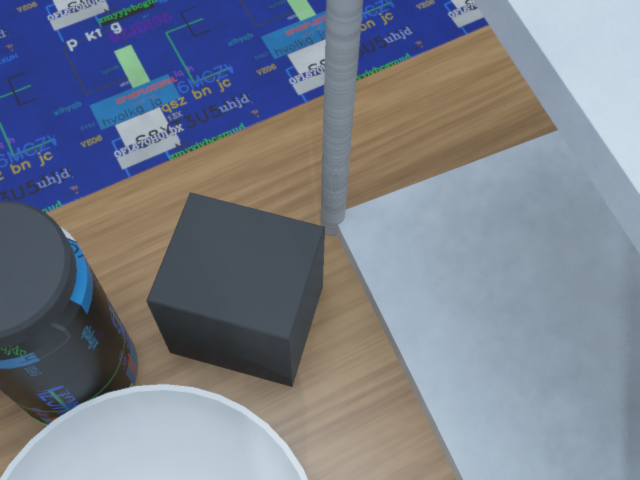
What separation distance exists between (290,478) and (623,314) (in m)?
0.218

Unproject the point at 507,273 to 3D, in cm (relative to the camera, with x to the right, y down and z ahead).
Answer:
(11.2, 2.0, 50.6)

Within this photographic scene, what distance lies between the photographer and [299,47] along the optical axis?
1.365 m

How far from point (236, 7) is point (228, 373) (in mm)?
1024

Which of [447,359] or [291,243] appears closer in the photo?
[291,243]

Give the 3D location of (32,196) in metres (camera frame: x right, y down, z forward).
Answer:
(-0.422, -0.064, 1.238)

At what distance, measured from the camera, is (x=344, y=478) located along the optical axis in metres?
0.466

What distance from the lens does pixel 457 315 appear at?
493mm

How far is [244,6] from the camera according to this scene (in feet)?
4.597

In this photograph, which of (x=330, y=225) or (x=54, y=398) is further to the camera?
(x=330, y=225)

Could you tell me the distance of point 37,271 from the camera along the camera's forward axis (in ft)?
1.161

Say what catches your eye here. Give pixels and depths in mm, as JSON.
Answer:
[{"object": "box", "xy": [239, 288], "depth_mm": 425}]

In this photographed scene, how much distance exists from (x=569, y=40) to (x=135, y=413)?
316 millimetres

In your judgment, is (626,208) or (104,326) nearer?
(626,208)

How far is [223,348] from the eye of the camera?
45.7cm

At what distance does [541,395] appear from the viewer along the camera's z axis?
1.551 feet

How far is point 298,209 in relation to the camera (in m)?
0.540

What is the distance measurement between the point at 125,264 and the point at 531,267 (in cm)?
24.8
